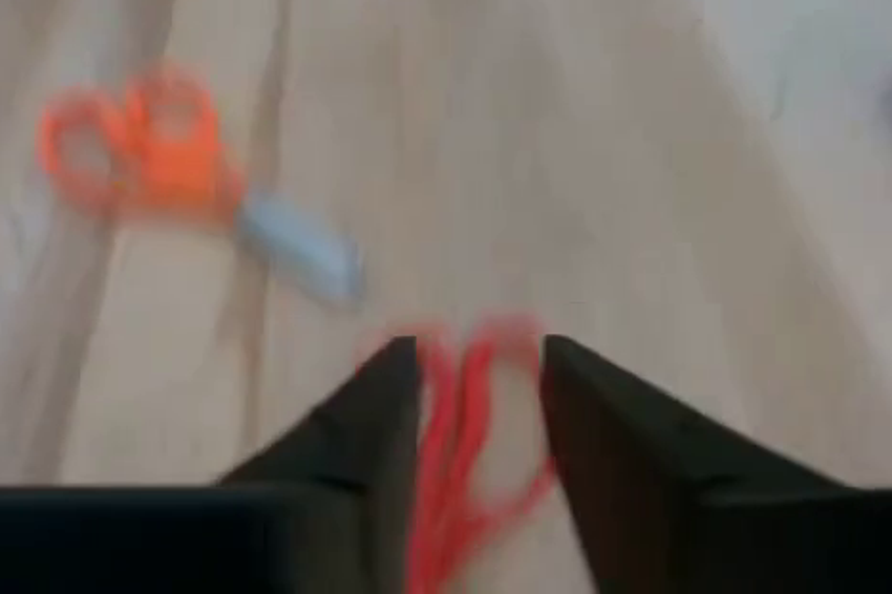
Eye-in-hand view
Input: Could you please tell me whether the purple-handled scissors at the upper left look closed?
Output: The scissors at the upper left have orange handles, not purple ones, and they do look closed.
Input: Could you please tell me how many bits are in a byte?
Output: Eight bits
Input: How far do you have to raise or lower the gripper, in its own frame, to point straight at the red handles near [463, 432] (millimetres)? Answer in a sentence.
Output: In the gripper's own frame, the red handles near [463, 432]'s up/down displacement from the approach line is 50 mm down.
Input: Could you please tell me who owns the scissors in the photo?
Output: I'm sorry, but I can't tell who owns the scissors from the photo.
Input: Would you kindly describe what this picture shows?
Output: It is a blurry view of a pair of scissors and another looped, scissors-like object on a wood-look surface, with two dark gripper jaws in the foreground.
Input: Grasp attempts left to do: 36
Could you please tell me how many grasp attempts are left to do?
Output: There are 36 grasp attempts left to do.
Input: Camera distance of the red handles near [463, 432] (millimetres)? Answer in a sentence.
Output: Along the camera's viewing axis, the red handles near [463, 432] are 169 mm out.
